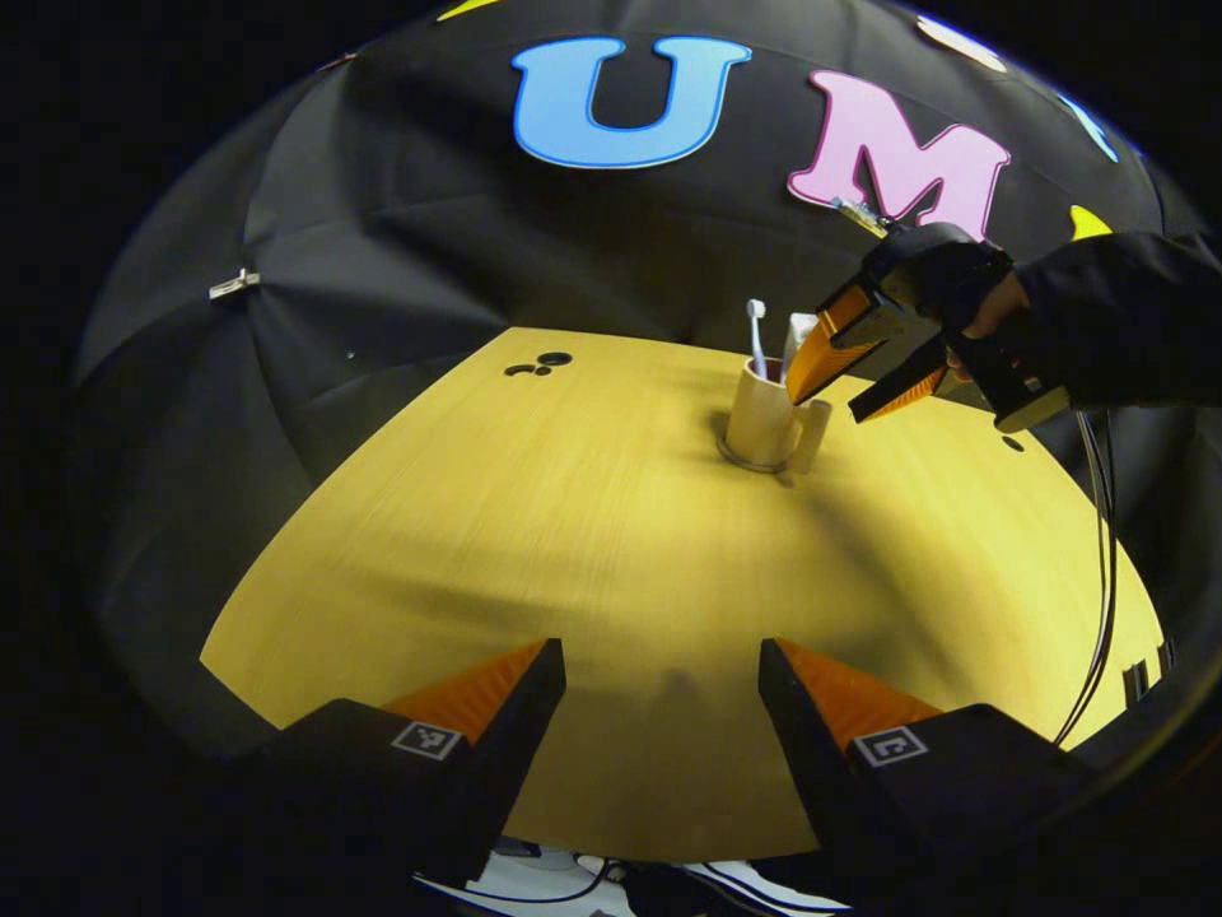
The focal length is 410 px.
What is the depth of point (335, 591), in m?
0.224
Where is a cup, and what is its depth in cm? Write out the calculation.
Pixel: (775, 431)
Endpoints: (733, 405), (824, 432)
Size in pixels = sqrt((824 - 733)^2 + (432 - 405)^2) = 95 px
Real size ≈ 9.5 cm
Depth = focal length * real size / size in pixels = 410 * 9.5 / 95 = 41.0 cm
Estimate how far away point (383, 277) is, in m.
0.462
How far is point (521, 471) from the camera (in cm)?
37.7
